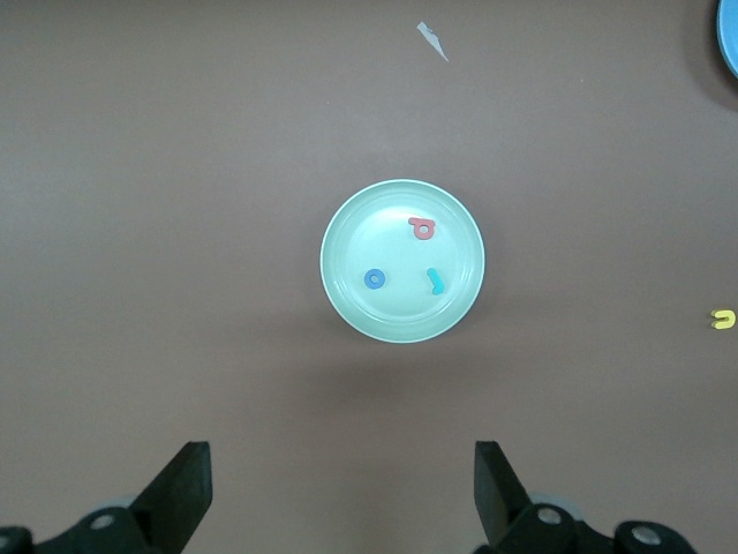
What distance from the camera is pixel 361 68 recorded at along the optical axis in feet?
1.741

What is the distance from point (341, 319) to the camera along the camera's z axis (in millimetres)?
575

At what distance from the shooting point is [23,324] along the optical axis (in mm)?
593

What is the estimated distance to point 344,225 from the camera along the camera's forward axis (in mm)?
546

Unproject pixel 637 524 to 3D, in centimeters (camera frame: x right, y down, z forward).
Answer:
(6.0, 5.5, 10.1)

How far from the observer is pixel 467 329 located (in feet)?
1.874

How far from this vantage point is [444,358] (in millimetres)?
578

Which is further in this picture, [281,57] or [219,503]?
[219,503]

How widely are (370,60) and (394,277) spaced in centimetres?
26.1

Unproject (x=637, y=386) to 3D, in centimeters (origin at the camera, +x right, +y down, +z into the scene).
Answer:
(34.2, 13.4, 57.3)

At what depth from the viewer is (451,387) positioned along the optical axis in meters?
0.583

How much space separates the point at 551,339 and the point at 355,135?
0.355 meters

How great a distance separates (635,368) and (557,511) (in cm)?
55.3

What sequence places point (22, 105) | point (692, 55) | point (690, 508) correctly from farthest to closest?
point (690, 508), point (22, 105), point (692, 55)

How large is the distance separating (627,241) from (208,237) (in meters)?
0.524

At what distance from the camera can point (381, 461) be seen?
23.64 inches

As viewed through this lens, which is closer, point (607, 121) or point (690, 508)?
point (607, 121)

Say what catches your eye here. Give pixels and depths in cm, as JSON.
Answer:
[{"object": "green plate", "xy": [359, 307], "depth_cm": 56.0}]
